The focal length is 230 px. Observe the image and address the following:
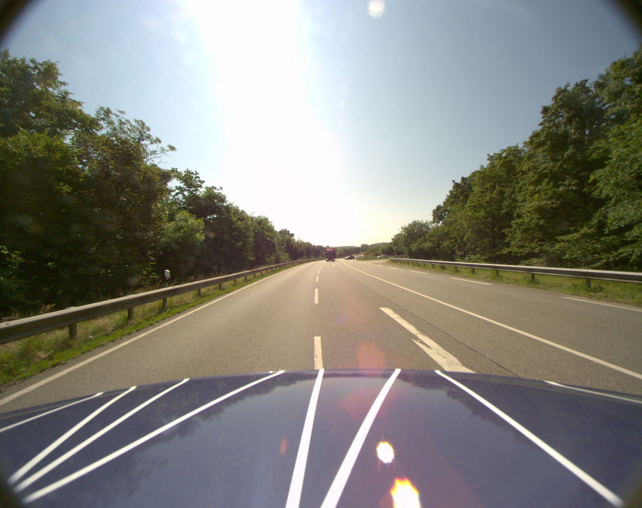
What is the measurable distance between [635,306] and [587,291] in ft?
4.97

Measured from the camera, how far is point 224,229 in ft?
64.9

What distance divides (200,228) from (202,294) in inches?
252

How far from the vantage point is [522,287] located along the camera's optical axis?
30.8 ft

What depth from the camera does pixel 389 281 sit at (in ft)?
42.7

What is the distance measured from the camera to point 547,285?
967 centimetres

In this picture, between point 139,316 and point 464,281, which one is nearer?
point 139,316

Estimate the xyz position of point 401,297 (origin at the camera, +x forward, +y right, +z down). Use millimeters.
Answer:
(8315, 2915, 1497)

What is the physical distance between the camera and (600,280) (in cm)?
691

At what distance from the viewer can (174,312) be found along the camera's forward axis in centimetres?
679

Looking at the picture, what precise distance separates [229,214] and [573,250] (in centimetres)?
2525

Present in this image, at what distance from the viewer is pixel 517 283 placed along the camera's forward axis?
10084mm

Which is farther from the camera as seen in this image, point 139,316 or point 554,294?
point 554,294

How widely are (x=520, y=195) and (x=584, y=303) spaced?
21334mm

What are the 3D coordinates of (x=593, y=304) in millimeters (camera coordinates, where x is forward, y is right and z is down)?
(6438, 7752, 1367)

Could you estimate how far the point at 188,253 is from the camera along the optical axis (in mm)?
16499

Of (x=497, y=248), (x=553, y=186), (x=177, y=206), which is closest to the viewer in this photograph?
(x=553, y=186)

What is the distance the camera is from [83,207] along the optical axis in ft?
26.8

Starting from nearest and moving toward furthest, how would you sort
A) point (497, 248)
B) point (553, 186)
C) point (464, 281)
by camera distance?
point (464, 281) → point (553, 186) → point (497, 248)

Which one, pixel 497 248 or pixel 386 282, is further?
pixel 497 248

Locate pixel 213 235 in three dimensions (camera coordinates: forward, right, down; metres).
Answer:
(18.45, -8.89, -1.75)

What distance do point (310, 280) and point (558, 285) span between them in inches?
466

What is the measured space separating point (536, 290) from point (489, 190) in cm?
2558
